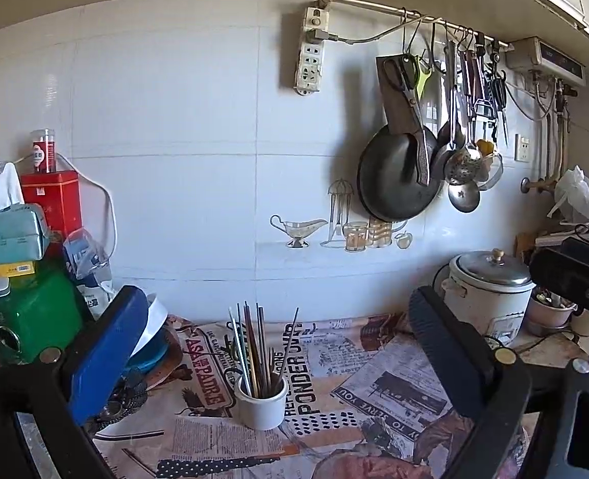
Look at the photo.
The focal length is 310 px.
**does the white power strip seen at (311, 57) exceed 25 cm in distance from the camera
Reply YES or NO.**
YES

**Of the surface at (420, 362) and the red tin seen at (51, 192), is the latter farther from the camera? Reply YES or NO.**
NO

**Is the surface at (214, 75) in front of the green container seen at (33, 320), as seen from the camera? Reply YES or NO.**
NO

